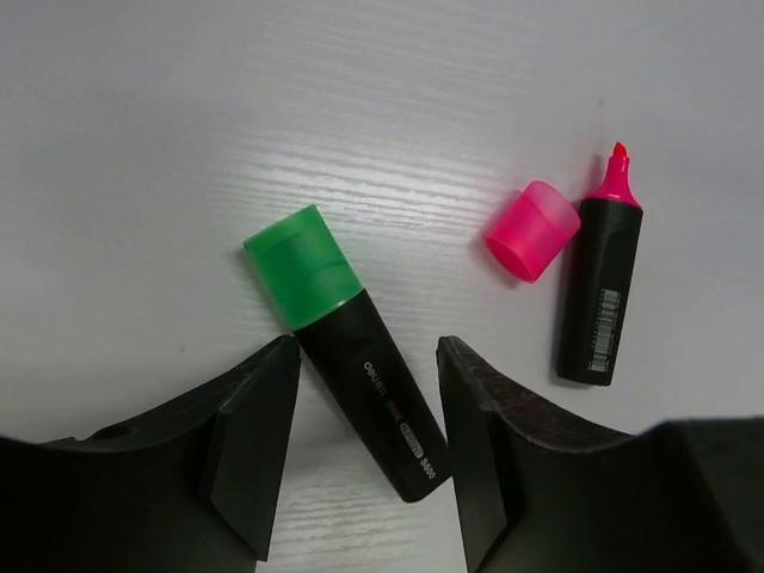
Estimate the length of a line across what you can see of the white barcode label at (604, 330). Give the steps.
Actual size ≈ 3.2 cm
Endpoints: (598, 372), (611, 291)
Apparent size = √((611 - 598)² + (372 - 291)²) = 82 px
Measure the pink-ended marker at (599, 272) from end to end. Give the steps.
Actual size ≈ 9.8 cm
Endpoints: (581, 382), (622, 145)
Apparent size = √((622 - 581)² + (382 - 145)²) = 241 px
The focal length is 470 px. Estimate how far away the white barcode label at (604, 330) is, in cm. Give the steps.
Depth = focal length × actual size / apparent size = 470 × 3.2 / 82 = 18.3 cm
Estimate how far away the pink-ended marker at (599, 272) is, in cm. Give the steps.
Depth = focal length × actual size / apparent size = 470 × 9.8 / 241 = 19.1 cm
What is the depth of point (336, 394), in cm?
15.2
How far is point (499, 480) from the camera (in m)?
0.07
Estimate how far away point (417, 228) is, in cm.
17.1
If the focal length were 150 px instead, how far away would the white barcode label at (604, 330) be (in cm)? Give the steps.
Depth = focal length × actual size / apparent size = 150 × 3.2 / 82 = 5.9 cm
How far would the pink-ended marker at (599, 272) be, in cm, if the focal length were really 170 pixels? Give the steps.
Depth = focal length × actual size / apparent size = 170 × 9.8 / 241 = 6.9 cm
